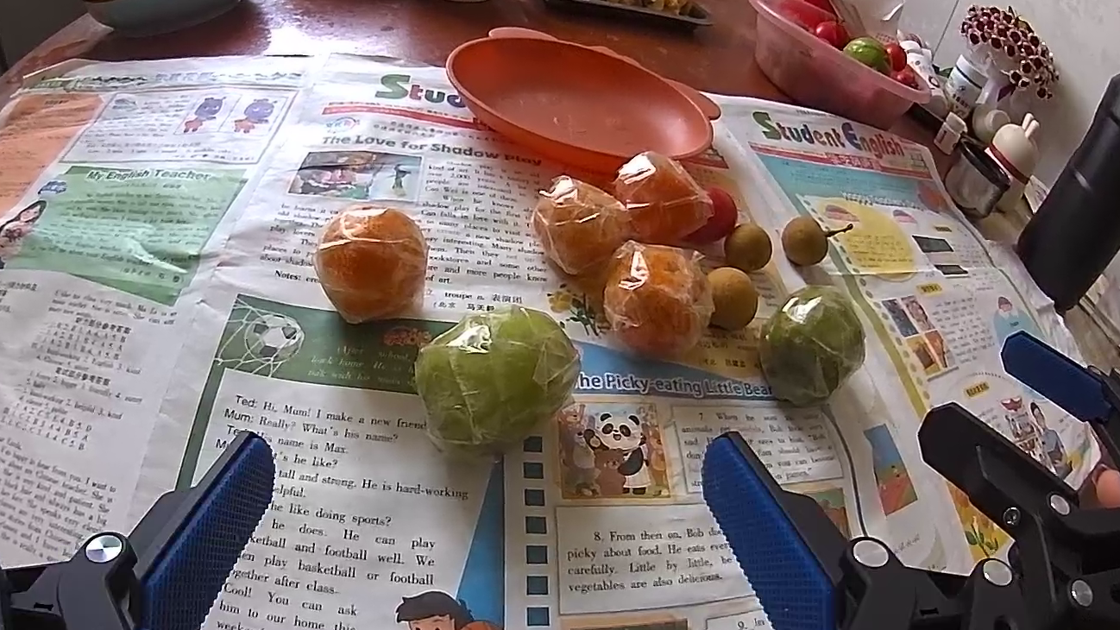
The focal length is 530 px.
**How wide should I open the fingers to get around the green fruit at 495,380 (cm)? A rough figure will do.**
Maybe 5 centimeters.

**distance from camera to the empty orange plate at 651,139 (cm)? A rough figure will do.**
30 centimeters, roughly.

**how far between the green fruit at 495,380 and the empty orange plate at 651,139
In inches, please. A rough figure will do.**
About 9 inches.

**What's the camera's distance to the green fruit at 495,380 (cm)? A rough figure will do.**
14 centimeters from the camera.

